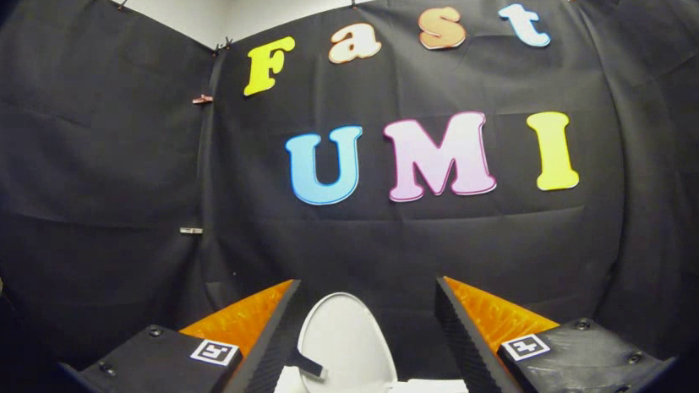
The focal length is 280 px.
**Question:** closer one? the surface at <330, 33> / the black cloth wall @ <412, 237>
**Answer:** The black cloth wall @ <412, 237>.

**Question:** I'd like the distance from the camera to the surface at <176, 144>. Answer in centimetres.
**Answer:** 110.4 centimetres.

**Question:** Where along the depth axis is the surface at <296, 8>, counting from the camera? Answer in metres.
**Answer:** 1.520 metres.

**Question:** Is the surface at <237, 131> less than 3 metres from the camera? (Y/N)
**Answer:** Y.

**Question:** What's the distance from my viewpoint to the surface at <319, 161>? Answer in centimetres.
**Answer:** 105.2 centimetres.

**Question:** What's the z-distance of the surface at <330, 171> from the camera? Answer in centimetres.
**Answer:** 103.4 centimetres.

